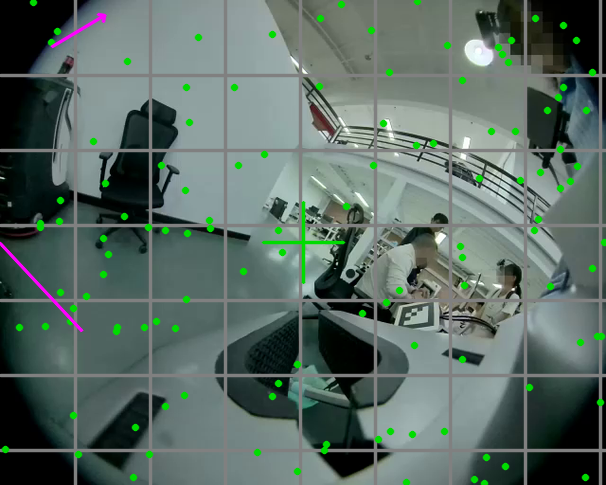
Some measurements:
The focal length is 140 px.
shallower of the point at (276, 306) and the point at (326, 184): the point at (276, 306)
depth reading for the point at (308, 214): 5.77 m
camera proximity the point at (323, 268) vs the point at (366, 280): the point at (366, 280)
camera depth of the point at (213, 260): 1.35 m
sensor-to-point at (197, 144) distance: 1.12 m
